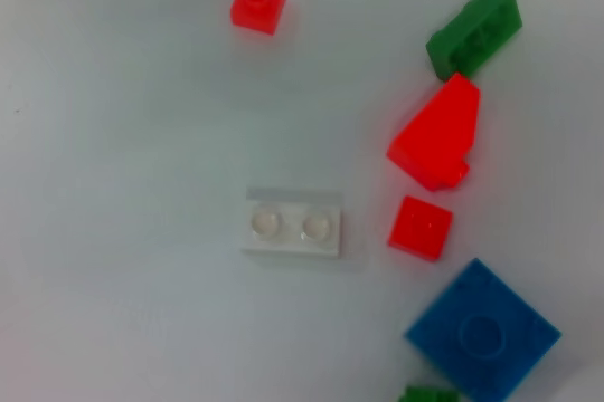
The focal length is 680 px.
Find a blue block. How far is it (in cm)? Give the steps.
Position in the image: (481, 334)
Opposite edges: (447, 375), (517, 297)
Apparent size = sqrt((517 - 447)^2 + (375 - 297)^2) = 105 px
Real size ≈ 3.1 cm
Depth = focal length * real size / apparent size = 680 * 3.1 / 105 = 20.1 cm
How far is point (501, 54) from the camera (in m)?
0.231
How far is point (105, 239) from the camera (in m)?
0.220
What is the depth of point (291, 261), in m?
0.215
